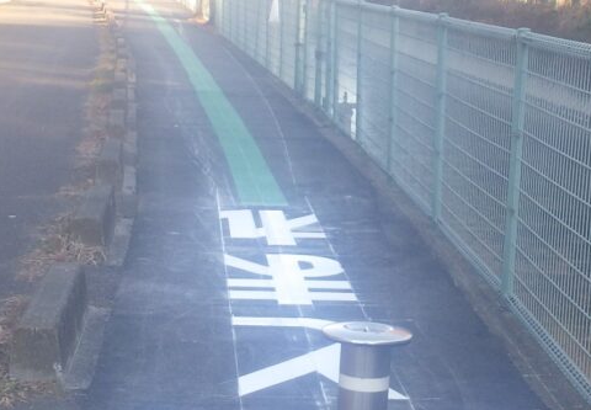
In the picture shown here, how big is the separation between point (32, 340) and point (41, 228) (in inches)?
144

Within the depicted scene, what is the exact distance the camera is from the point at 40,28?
117 ft

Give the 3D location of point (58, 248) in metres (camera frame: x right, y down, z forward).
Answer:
(-1.66, 0.30, 8.81)

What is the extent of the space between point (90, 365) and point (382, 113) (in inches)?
257

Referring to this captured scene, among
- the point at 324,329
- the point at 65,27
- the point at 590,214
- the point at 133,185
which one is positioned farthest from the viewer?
the point at 65,27

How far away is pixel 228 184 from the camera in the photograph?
12.1 m

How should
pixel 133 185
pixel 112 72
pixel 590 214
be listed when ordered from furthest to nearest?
pixel 112 72
pixel 133 185
pixel 590 214

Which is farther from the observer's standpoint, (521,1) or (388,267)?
(521,1)

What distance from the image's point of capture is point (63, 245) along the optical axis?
873cm

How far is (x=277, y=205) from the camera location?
11.3m

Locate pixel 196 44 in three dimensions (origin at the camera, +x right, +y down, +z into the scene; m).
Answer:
(-2.40, -3.87, 30.55)

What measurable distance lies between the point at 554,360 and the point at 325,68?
1051 cm

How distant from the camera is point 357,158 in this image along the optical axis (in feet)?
44.4

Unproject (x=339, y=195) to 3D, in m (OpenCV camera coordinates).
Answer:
(0.41, -0.09, 11.69)

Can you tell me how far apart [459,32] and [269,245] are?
2170 mm

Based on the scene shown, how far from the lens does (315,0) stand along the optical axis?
18.1m

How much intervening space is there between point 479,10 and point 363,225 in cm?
3148

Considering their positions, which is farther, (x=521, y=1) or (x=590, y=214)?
(x=521, y=1)

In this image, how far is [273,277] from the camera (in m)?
8.71

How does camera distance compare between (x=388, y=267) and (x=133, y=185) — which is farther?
(x=133, y=185)

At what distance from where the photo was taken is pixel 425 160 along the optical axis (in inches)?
413

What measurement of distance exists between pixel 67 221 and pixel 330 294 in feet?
7.14

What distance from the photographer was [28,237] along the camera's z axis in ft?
30.8
